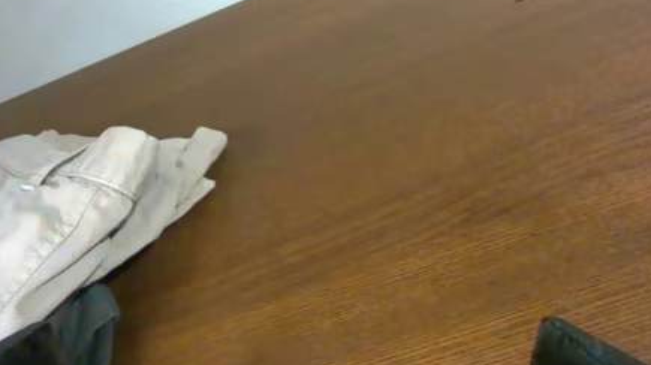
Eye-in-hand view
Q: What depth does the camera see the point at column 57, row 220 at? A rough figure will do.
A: 10 inches
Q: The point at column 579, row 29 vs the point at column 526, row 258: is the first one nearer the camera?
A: No
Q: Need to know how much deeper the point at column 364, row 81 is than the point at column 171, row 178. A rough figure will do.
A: 3 inches
